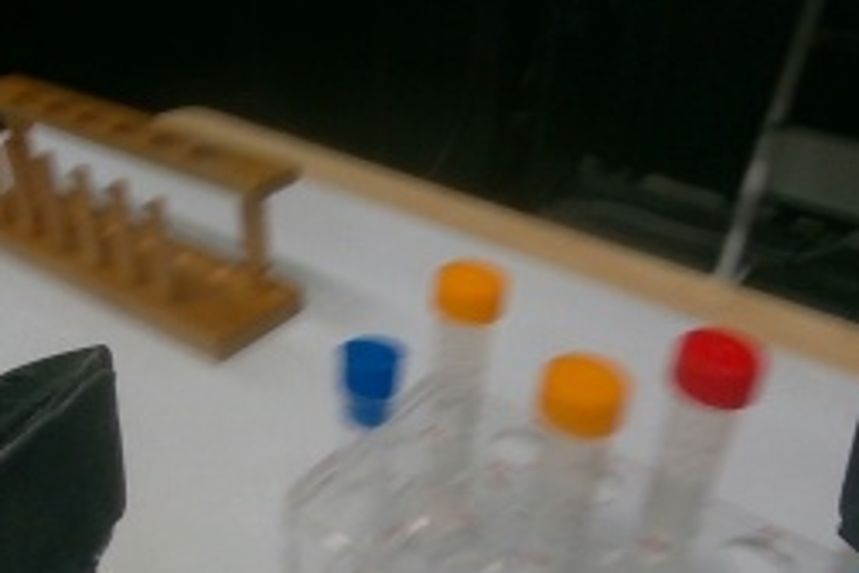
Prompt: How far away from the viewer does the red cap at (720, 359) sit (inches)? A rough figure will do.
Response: About 7 in from the camera.

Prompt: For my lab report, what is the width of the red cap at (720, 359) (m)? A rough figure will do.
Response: My estimate is 0.02 m.

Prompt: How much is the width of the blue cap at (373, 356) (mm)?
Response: 13 mm

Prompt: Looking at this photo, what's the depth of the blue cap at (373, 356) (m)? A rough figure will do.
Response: That's 0.18 m.

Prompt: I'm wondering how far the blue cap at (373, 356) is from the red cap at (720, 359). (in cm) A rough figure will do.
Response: approx 8 cm

